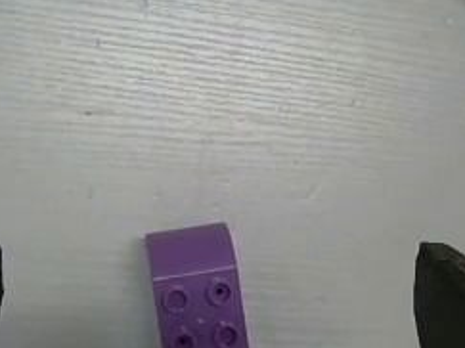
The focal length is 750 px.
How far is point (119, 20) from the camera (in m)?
0.311
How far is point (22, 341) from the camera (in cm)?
30.3
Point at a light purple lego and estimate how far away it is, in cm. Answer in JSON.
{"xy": [198, 331], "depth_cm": 27.3}
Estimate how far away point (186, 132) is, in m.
0.313
